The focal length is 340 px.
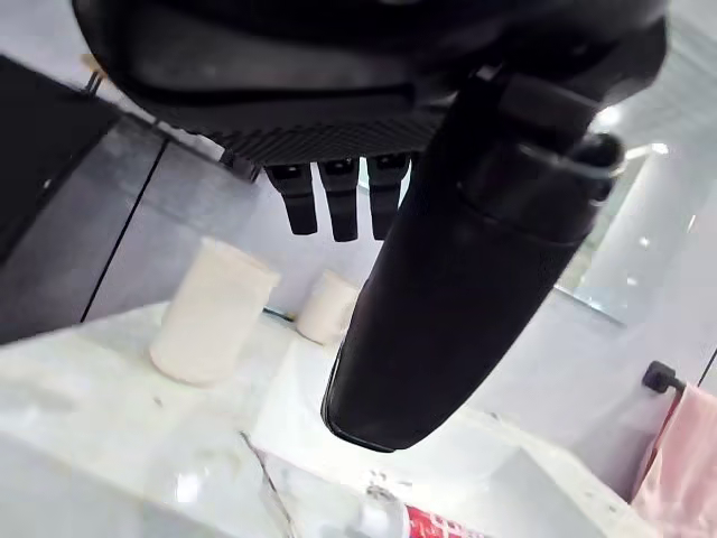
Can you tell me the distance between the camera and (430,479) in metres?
0.572

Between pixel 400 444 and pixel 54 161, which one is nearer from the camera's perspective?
pixel 400 444

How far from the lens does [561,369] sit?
2.420ft

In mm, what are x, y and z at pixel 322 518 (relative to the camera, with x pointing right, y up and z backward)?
(-34, -151, -214)

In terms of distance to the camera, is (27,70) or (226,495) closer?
(226,495)

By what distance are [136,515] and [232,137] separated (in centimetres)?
20.9

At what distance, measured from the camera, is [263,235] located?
63.6cm

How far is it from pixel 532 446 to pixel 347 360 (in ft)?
2.291

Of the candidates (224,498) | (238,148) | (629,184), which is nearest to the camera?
(238,148)

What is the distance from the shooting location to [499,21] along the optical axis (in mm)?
40

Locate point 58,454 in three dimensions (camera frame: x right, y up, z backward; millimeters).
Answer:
(-161, -88, -169)

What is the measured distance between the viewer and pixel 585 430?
2.459 feet

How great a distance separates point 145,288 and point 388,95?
0.700 m

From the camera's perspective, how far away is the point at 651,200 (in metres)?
0.740

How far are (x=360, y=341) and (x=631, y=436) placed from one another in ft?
3.194

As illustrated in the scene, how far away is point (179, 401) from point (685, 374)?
1020 millimetres

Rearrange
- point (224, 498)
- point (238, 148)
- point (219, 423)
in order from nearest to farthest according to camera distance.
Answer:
point (238, 148) → point (224, 498) → point (219, 423)

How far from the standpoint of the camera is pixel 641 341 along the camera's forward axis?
2.495 feet

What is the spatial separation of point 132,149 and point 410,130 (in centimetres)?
71.2

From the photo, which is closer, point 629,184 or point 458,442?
point 458,442

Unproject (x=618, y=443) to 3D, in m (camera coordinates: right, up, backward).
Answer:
(0.548, -0.367, -0.761)

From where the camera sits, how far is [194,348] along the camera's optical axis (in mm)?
282

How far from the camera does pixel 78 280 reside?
0.587 m
